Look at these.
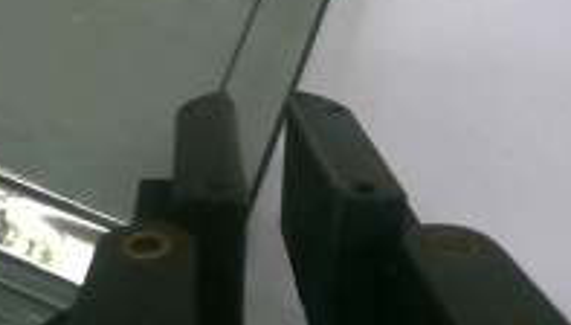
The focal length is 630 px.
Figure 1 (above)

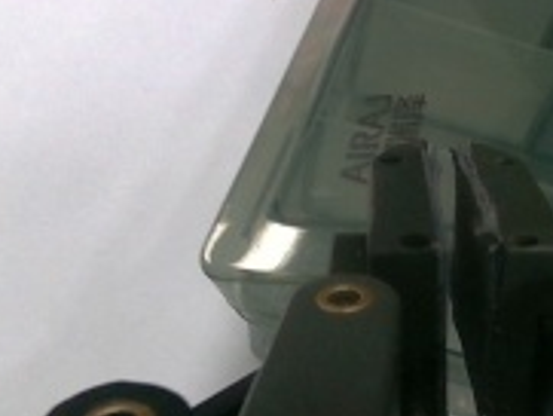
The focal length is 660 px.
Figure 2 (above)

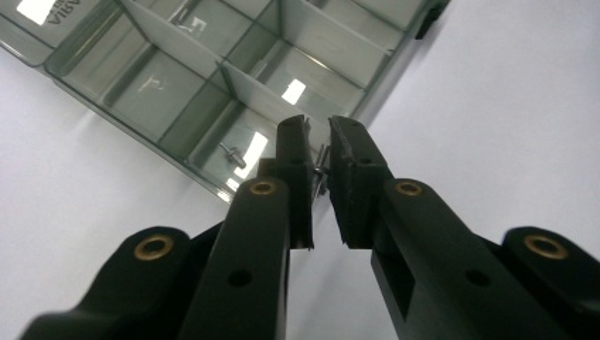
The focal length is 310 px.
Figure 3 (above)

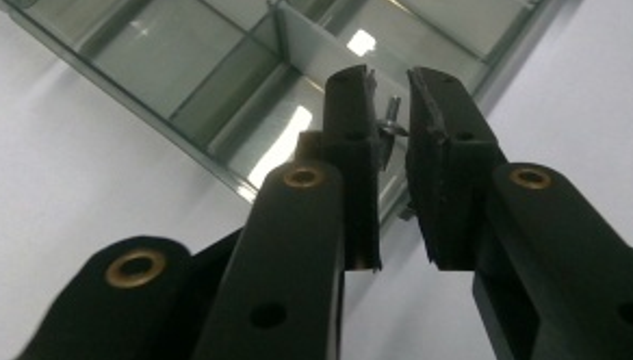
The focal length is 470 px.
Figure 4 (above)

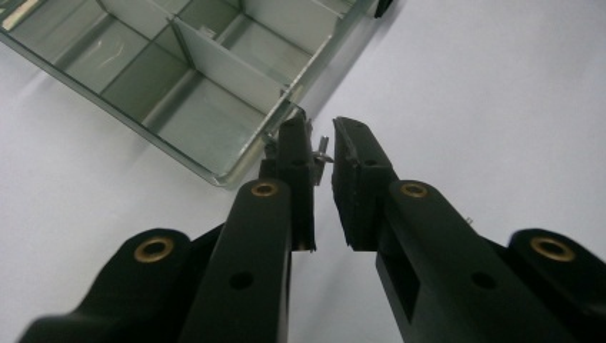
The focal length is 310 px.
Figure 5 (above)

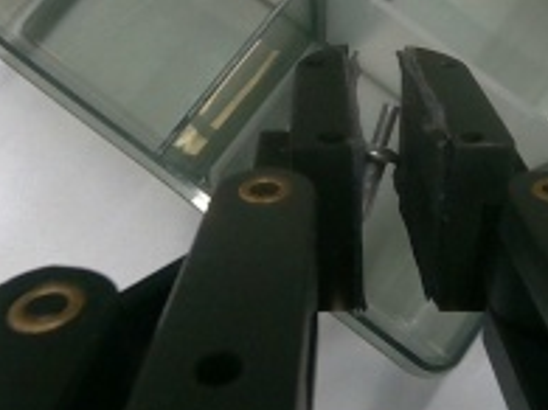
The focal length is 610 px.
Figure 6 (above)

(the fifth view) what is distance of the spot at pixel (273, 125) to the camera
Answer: Approx. 137 mm
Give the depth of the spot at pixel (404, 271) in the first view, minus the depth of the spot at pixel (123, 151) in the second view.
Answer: -134 mm
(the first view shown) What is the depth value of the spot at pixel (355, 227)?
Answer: Approx. 77 mm
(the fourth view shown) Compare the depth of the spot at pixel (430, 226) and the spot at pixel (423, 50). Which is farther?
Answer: The spot at pixel (423, 50)
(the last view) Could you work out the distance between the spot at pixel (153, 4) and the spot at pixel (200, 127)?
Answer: Approx. 55 mm
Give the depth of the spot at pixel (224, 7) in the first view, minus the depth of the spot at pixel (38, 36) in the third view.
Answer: -38 mm
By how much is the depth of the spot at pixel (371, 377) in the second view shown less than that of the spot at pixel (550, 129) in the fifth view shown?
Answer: 129 mm
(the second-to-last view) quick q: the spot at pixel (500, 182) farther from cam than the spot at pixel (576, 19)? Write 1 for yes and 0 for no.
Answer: 0
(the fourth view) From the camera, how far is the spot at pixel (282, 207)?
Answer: Approx. 72 mm
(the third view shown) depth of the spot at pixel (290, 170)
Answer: Approx. 76 mm
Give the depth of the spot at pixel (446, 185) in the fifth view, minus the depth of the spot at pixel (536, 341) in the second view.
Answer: 95 mm
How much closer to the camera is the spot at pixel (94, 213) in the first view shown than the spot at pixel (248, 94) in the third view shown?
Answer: 44 mm
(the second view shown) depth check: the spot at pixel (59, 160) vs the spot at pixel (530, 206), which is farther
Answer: The spot at pixel (59, 160)
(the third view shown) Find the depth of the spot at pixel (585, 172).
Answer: Approx. 183 mm
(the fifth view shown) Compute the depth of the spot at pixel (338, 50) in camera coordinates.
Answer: Approx. 189 mm
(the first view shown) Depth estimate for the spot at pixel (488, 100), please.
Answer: Approx. 137 mm
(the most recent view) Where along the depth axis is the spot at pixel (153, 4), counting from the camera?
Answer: Approx. 156 mm
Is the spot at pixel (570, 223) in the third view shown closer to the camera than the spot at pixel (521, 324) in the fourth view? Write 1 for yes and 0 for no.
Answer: 0
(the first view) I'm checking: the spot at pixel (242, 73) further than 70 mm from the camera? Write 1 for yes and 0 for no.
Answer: 1
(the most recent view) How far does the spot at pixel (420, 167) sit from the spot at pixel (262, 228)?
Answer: Approx. 33 mm
